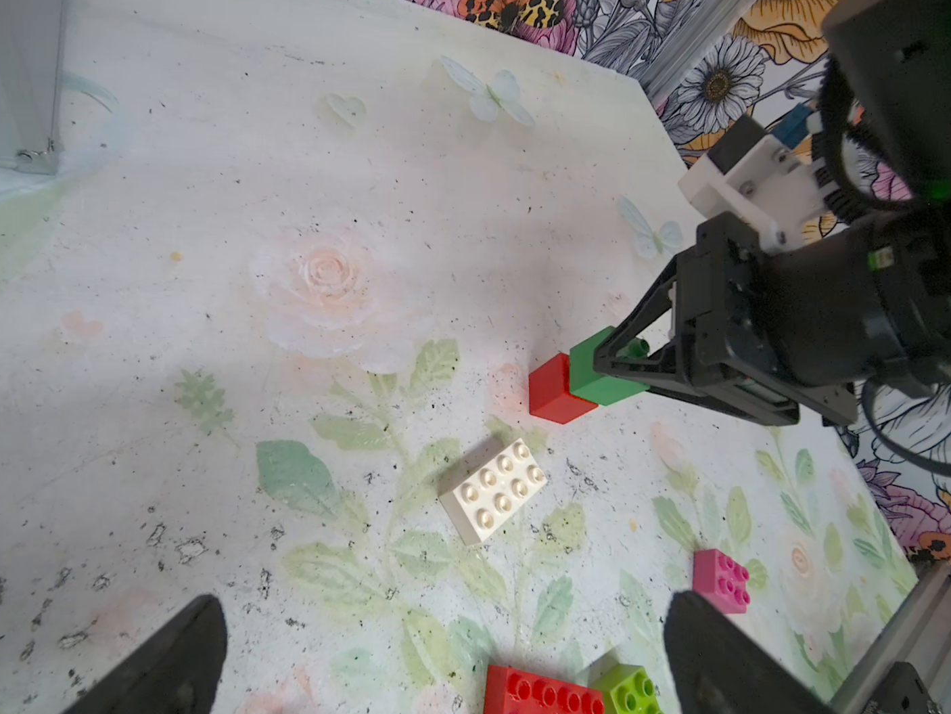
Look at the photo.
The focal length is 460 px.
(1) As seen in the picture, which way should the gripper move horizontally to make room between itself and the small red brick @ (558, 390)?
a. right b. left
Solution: b. left
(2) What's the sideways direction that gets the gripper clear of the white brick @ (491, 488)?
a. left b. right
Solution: a. left
